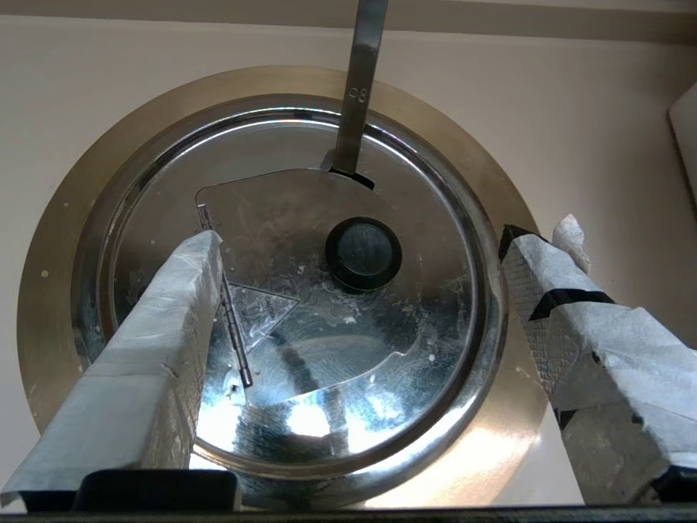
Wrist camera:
Compute the norm of the vector from the spot at <412, 90> to the spot at <238, 26>. Use metres. Digits only.
0.133
How far away from the viewer does the spot at <165, 430> sit in metres? Digits only.
0.073
please estimate depth for the spot at <100, 375>
Use metres. Digits only.
0.075
Which has the lower depth value, the spot at <506, 490> or the spot at <238, 26>?
spot at <506, 490>
How far from the camera would you say the spot at <551, 278> is in metres? Digits only.
0.102
Find the depth of the spot at <650, 32>. Use metres. Digits only.
0.363
